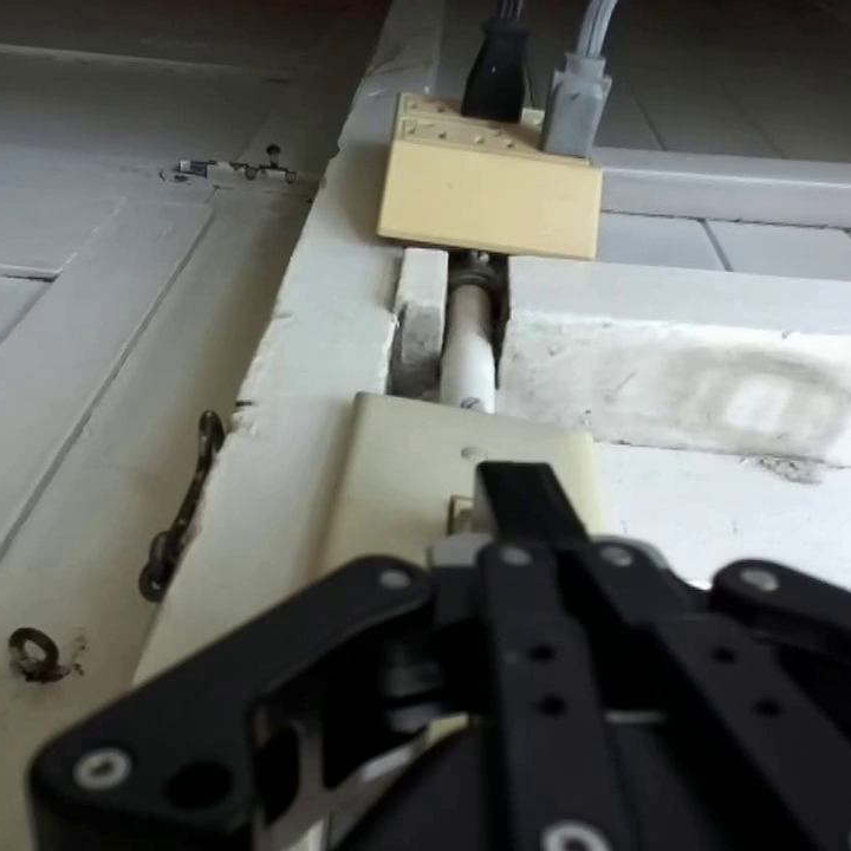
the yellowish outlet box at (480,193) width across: 3.3 inches
